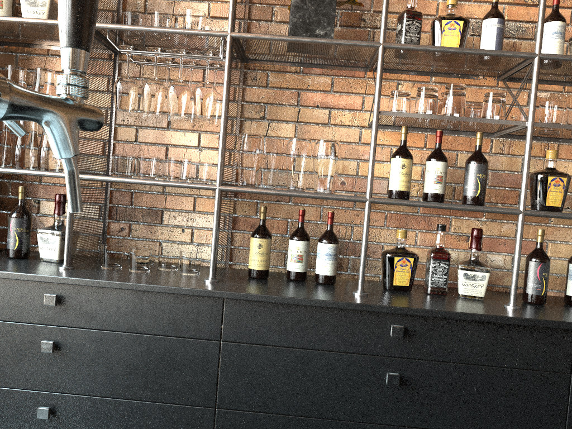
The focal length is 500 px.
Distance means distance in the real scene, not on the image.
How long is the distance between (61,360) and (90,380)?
0.13 metres

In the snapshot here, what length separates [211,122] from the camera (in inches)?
80.9

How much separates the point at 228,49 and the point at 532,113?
3.72ft

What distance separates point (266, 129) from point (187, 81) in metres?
0.42

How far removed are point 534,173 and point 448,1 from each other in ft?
2.48

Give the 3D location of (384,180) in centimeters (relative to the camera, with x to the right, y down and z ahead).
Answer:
(44, -15, 220)

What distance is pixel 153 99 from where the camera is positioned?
1891 mm

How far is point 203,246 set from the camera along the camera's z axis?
2.24 meters

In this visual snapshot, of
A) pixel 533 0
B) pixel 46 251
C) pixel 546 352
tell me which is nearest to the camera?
pixel 546 352

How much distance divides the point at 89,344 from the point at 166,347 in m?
0.28

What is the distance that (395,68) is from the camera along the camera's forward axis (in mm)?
2154

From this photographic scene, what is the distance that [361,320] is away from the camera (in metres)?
1.74

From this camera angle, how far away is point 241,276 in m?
2.03

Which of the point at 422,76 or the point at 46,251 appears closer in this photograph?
the point at 46,251

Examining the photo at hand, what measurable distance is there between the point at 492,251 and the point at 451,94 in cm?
74

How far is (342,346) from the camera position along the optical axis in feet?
5.71

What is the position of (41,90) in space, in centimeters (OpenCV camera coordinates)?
(-99, -50, 199)

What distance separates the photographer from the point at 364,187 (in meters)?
2.20

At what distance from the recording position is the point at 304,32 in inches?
73.4

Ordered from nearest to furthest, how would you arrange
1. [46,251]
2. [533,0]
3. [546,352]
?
[546,352] < [46,251] < [533,0]

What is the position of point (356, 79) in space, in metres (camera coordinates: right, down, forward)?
(0.31, -0.59, 2.18)

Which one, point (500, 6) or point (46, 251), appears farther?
point (500, 6)
